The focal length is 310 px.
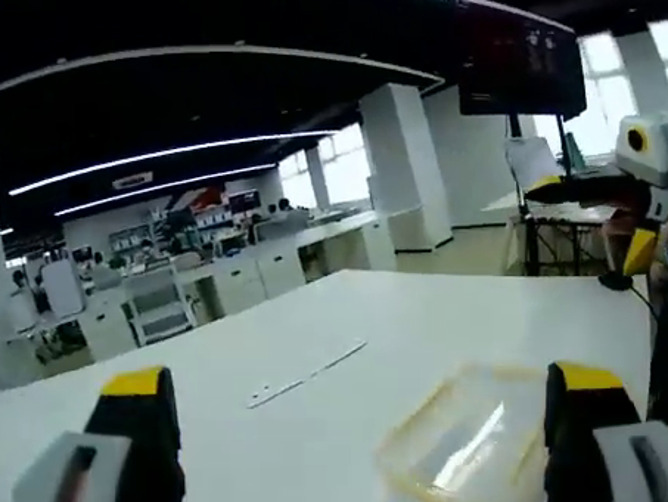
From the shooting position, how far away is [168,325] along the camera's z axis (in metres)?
2.066

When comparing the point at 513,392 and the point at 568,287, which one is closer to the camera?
the point at 513,392

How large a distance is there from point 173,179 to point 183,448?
6450 mm

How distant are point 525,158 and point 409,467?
92.2 cm

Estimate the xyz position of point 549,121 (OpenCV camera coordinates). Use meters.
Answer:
(3.121, -1.841, 3.435)

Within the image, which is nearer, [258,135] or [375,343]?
[375,343]

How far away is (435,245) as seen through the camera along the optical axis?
4368mm

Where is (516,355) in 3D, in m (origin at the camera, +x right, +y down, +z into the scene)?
(0.312, 0.188, 0.452)

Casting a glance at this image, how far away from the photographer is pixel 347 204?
589.7cm

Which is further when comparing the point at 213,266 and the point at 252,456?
the point at 213,266

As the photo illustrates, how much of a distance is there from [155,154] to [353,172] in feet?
11.673

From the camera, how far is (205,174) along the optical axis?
6.037 m

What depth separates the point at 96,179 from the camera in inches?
178.20

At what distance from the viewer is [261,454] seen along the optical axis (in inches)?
15.01

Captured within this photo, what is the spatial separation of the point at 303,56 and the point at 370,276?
9.823 feet

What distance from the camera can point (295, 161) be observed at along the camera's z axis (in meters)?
6.069

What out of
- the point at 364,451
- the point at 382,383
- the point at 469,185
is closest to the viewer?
the point at 364,451

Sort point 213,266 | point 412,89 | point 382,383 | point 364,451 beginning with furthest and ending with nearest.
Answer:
point 412,89 > point 213,266 > point 382,383 > point 364,451

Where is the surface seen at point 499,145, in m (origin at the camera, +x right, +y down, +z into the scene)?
(2.608, -1.648, 4.220)

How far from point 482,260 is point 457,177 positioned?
223.6cm

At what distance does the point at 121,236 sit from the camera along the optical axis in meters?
5.373

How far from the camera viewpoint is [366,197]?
5630 mm

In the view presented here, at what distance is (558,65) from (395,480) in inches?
47.60
